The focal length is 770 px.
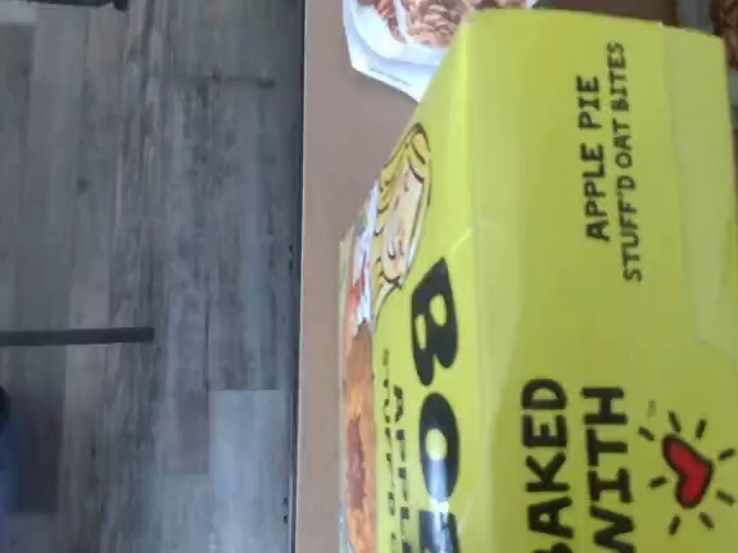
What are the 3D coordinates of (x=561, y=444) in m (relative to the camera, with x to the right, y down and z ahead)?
(0.029, 0.025, 0.115)

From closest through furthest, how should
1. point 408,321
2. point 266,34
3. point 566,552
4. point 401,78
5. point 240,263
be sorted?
point 566,552 → point 408,321 → point 401,78 → point 240,263 → point 266,34

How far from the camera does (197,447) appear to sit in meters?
0.95

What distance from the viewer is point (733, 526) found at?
4.51 inches

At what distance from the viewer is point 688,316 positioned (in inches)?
4.78

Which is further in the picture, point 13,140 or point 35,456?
point 13,140

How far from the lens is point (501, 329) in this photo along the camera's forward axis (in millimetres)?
119

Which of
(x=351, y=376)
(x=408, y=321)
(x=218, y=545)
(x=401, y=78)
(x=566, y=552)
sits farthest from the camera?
(x=218, y=545)

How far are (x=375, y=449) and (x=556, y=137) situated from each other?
0.09 m

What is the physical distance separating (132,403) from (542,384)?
90.8cm

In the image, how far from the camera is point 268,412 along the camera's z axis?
97.2cm

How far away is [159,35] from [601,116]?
1.04 meters

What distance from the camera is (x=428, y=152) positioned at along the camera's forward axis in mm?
149

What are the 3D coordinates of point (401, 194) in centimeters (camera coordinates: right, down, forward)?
(0.7, -1.8, 17.1)

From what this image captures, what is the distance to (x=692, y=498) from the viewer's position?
0.12m

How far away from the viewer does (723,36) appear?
0.28 meters

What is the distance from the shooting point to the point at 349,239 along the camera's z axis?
25.2 cm

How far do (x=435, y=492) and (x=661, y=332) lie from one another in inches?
1.83

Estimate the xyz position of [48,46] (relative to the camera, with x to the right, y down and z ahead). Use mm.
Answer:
(-427, -305, 1055)

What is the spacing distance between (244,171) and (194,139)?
3.10 inches

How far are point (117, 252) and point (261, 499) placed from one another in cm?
36.2

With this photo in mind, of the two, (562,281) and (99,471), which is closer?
(562,281)

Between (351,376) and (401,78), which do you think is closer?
(351,376)
